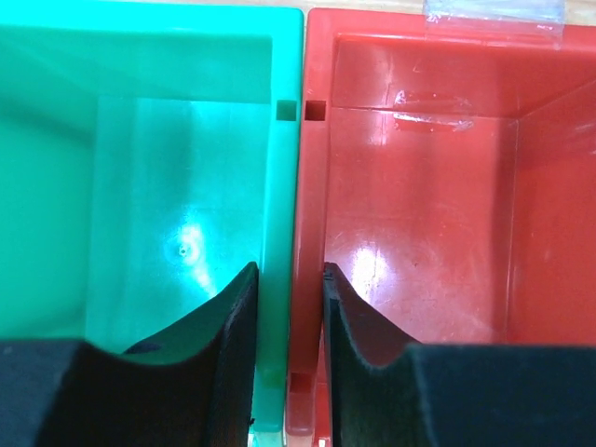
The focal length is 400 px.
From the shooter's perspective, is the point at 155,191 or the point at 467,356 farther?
the point at 155,191

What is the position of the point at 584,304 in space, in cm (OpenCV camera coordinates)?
(11.1, 3.1, 15.0)

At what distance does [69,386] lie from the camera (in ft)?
0.111

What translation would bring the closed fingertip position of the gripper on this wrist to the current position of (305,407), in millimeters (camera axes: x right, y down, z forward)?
(4, 41, -20)

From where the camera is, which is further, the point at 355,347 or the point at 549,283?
the point at 549,283

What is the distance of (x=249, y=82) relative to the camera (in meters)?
0.178

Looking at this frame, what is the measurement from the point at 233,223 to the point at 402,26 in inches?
4.81

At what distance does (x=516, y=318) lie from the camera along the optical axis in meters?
0.197

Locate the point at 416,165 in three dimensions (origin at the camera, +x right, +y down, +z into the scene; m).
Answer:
(0.061, -0.030, 0.202)

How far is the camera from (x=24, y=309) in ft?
0.544

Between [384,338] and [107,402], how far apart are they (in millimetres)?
53

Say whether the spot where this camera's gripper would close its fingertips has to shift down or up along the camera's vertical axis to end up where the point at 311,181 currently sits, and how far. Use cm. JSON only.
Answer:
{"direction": "up", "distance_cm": 3.3}

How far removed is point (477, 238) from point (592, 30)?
0.336 ft

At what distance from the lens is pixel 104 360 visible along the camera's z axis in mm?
39

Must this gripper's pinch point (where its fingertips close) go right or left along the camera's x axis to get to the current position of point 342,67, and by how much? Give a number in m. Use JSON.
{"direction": "right", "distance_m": 0.019}

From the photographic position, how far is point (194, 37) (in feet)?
0.459

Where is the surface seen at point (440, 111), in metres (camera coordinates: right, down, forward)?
(0.072, -0.056, 0.197)

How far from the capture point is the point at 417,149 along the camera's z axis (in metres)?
0.202

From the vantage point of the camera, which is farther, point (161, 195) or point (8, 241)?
point (161, 195)

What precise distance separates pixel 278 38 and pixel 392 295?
0.436ft

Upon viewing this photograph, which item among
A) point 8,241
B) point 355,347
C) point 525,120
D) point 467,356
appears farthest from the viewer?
point 525,120

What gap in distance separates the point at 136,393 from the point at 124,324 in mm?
182

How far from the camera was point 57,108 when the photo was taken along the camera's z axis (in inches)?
7.01

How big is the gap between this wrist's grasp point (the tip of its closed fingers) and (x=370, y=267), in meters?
0.067

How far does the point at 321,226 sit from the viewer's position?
13.2 cm

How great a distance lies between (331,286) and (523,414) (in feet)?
0.286

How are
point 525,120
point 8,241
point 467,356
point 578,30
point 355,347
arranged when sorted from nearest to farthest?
point 467,356 < point 355,347 < point 578,30 < point 8,241 < point 525,120
